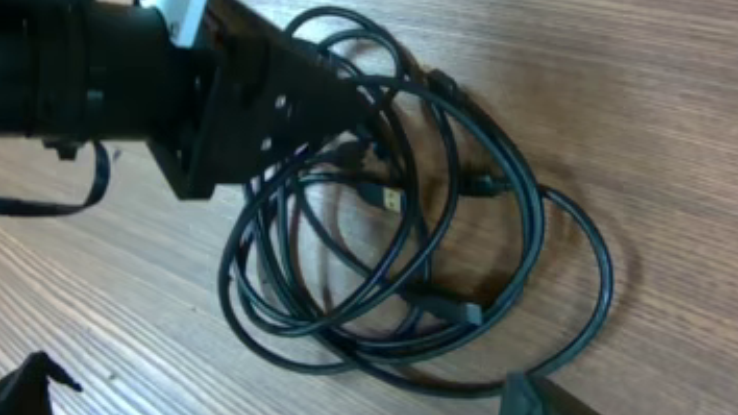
Distance of point (684, 299) from the lens? Round it.
=> About 32 cm.
i need the depth for point (192, 180)
Round it.
=> About 26 cm.
What's the range from the camera to point (728, 188)? Round it.
=> About 31 cm.
As seen in the photo, which lies farther from the camera: point (716, 71) or point (174, 65)?
=> Point (716, 71).
